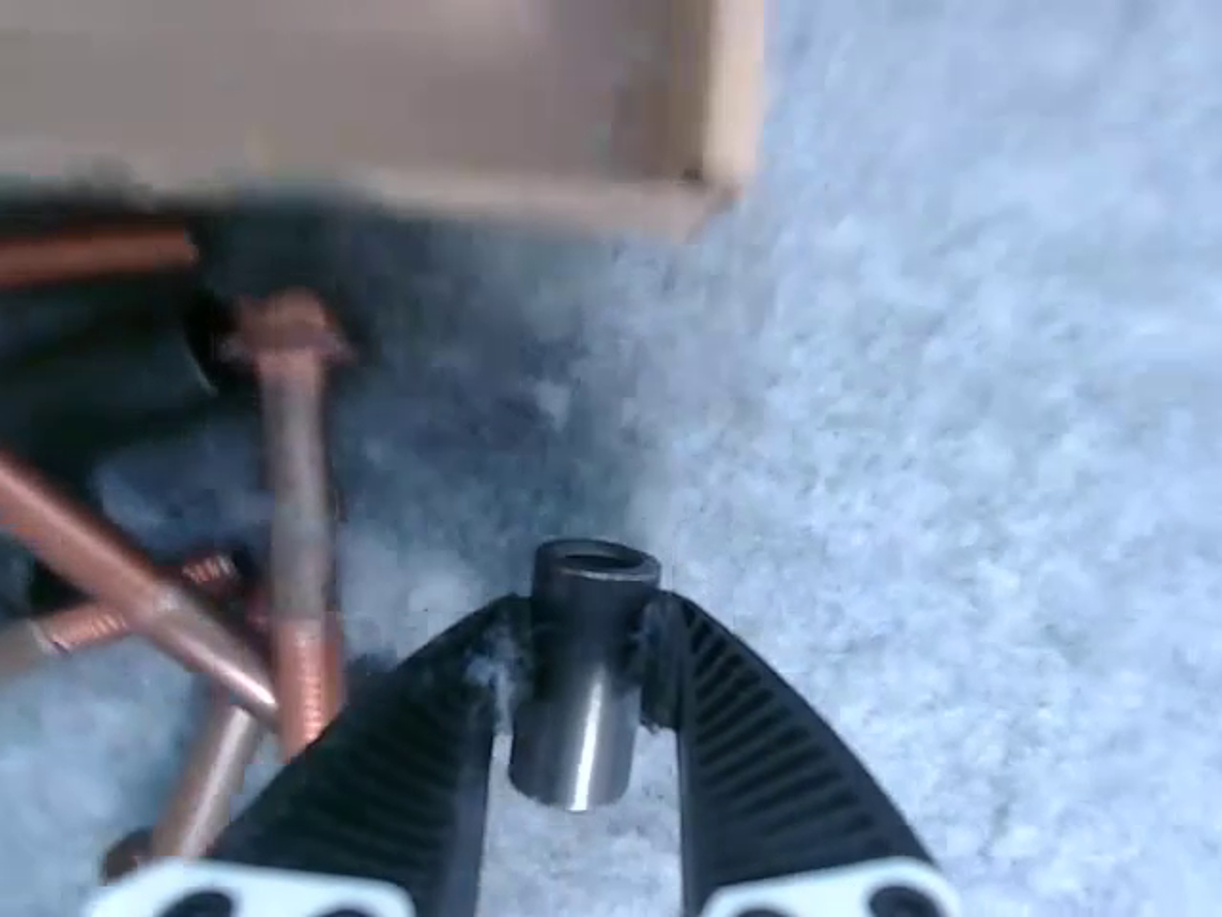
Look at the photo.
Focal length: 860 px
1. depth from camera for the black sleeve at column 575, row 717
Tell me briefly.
From the lens, the black sleeve at column 575, row 717 is about 11.5 centimetres away.
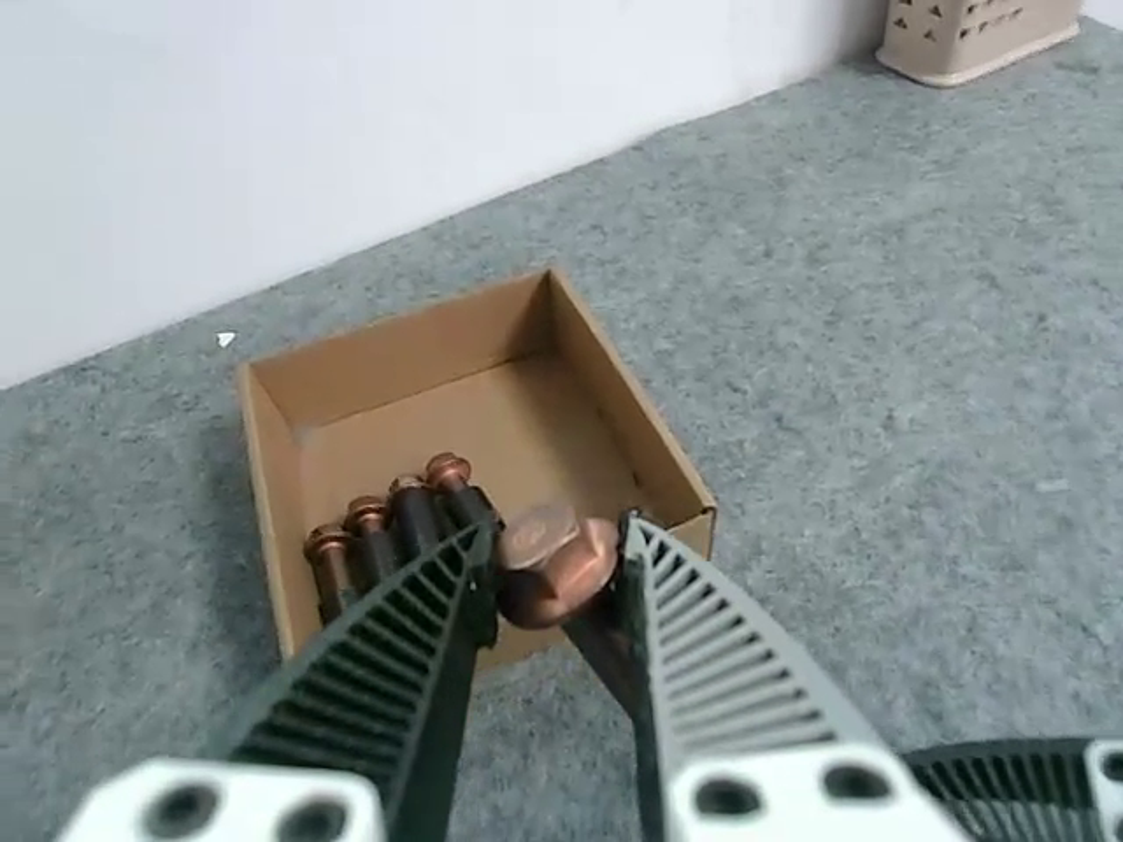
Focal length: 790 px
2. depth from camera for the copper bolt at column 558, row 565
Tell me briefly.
From the lens, the copper bolt at column 558, row 565 is about 12.3 centimetres away.
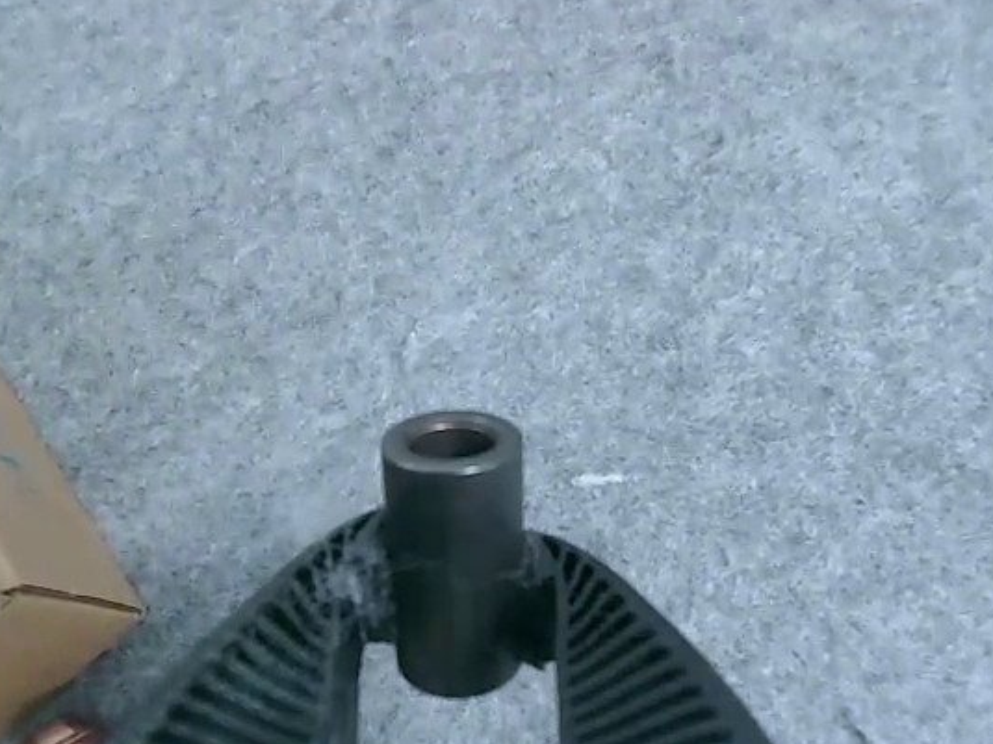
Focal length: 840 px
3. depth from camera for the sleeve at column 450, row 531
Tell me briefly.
From the lens, the sleeve at column 450, row 531 is about 10.7 centimetres away.
